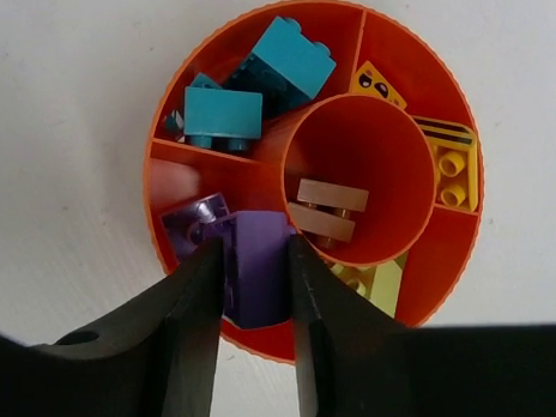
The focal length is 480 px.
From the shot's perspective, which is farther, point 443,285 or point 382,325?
point 443,285

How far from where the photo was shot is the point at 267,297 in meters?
0.13

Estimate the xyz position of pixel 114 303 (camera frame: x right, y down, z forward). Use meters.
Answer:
(-0.088, 0.051, 0.255)

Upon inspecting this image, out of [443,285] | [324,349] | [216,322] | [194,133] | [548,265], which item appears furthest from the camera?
[548,265]

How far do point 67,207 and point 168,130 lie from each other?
0.321 feet

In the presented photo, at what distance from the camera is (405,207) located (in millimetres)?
188

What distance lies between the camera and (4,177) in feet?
0.78

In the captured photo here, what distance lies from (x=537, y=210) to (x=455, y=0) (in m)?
0.16

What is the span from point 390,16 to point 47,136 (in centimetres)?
22.0

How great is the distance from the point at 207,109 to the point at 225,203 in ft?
0.13

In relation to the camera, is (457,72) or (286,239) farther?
(457,72)

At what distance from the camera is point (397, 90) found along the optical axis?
0.23 m

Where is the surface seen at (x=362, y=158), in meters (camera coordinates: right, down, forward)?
(0.037, -0.022, 0.210)

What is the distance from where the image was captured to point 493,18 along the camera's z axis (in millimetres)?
329

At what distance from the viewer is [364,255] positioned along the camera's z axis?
0.583ft

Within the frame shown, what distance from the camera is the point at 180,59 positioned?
0.859ft

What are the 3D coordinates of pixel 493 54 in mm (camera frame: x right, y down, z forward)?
(152, -109, 329)

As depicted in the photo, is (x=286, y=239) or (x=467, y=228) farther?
(x=467, y=228)

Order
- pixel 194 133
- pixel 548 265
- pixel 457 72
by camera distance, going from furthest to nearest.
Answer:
pixel 548 265 > pixel 457 72 > pixel 194 133

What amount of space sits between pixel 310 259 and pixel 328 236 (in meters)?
0.07

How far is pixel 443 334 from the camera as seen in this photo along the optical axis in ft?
0.12

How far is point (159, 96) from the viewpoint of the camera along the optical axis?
25.9cm

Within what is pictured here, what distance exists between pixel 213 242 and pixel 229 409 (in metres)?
0.18
